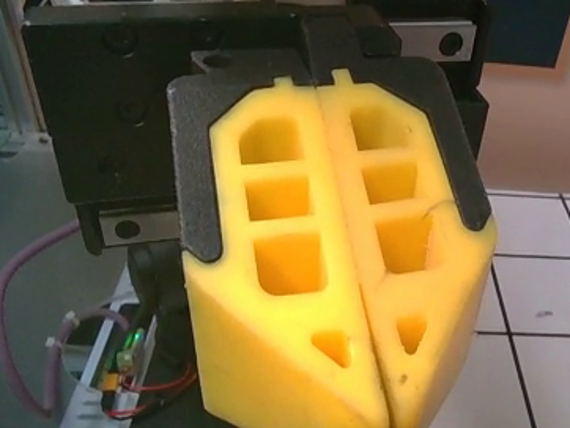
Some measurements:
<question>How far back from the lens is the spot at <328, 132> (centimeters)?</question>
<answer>10.7</answer>
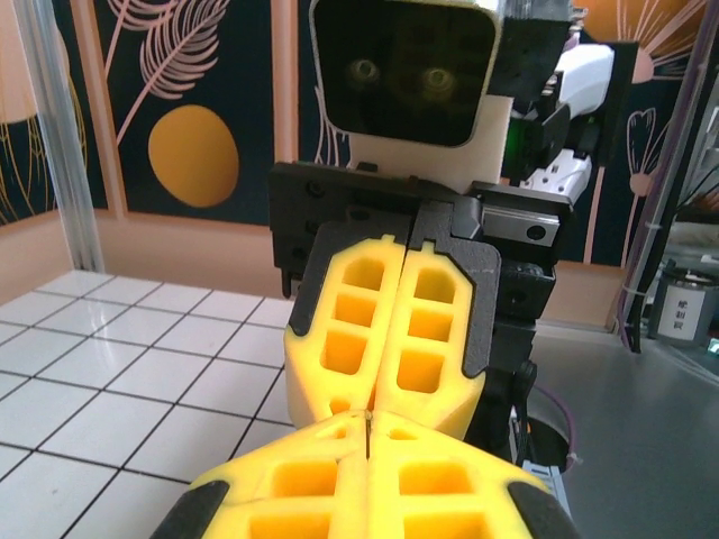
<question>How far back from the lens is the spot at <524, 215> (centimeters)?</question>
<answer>14.7</answer>
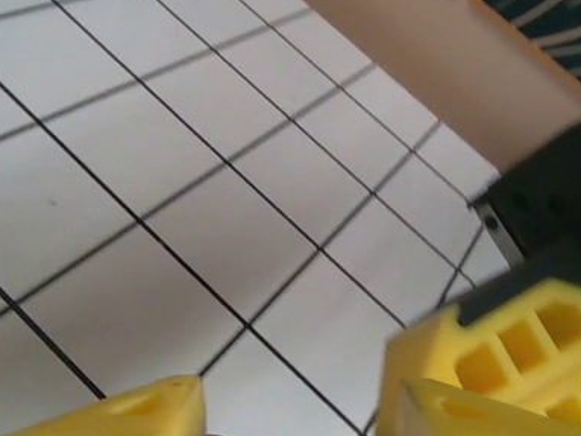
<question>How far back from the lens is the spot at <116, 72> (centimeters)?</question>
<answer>47.7</answer>
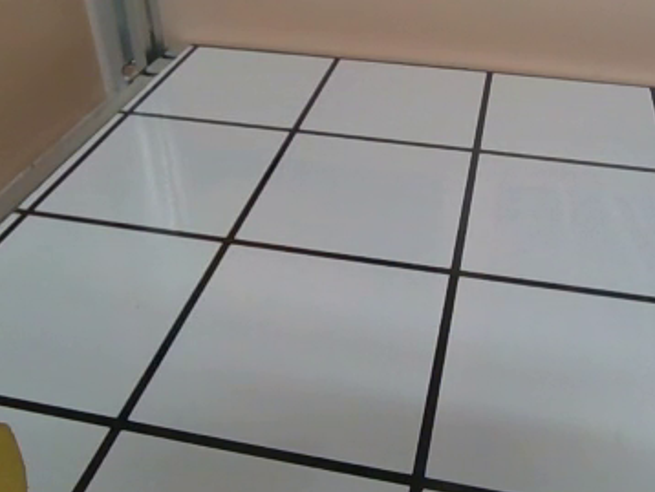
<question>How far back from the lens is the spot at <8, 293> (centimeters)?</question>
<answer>29.9</answer>
